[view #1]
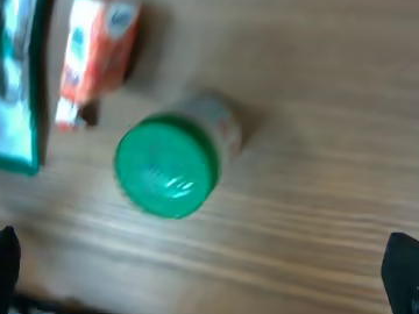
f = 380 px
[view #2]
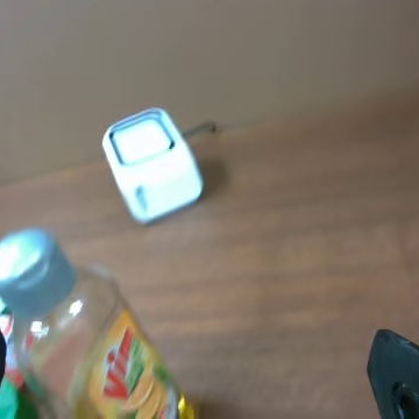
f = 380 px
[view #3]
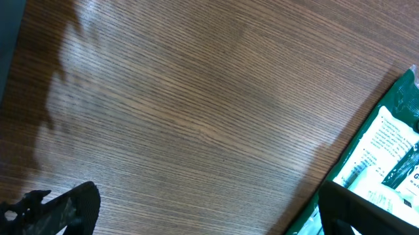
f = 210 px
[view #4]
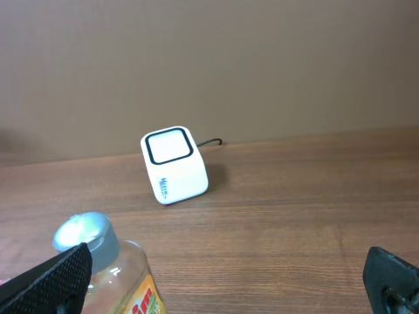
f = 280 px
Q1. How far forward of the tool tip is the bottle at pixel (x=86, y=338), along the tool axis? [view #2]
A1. Projected onto the approach axis, the distance from the fingertips to the bottle at pixel (x=86, y=338) comes to 5.1 cm.

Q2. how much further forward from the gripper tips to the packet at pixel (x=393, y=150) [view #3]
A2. The remaining forward travel before the fingers are even with the packet at pixel (x=393, y=150) is 9.6 cm.

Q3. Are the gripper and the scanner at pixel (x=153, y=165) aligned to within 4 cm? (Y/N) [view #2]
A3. N

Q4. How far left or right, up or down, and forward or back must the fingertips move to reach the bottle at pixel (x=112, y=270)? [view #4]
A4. Expressed in the hand's own frame, the displacement to the bottle at pixel (x=112, y=270) is 6.9 cm to the left, 6.1 cm down and 5.3 cm forward.

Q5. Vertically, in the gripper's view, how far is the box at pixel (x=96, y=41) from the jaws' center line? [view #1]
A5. In the gripper frame, the vertical correction needed to align with the box at pixel (x=96, y=41) is 0.9 cm up.

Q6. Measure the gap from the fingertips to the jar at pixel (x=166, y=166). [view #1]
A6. Measured from the fingertips, the jar at pixel (x=166, y=166) is 13.6 cm away.

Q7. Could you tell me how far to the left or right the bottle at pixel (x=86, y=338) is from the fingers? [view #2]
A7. The lateral move that lines the hand up with the bottle at pixel (x=86, y=338) is 4.3 cm to the left.

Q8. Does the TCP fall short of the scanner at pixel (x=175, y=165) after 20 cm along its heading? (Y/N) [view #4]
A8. Y

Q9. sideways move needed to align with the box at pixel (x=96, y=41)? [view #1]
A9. The arm's lateral step to align the jaws with the box at pixel (x=96, y=41) is 7.3 cm to the left.

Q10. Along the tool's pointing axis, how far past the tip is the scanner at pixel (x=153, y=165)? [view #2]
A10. Only counting the approach direction, the scanner at pixel (x=153, y=165) is forward of the fingertip plane by 34.2 cm.

